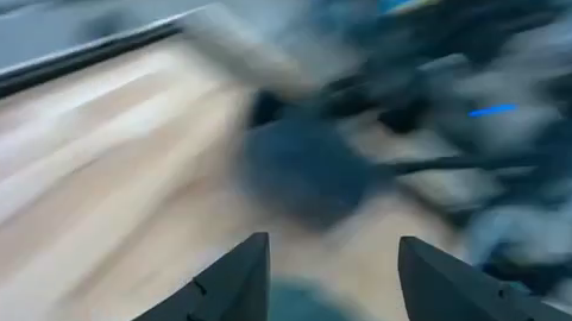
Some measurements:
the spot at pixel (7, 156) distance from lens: 43.8cm
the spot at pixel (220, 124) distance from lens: 62.5cm
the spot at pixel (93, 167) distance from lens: 47.4cm
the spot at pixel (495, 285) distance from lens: 7.3cm
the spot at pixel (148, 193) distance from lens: 48.0cm
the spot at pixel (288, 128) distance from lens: 53.7cm
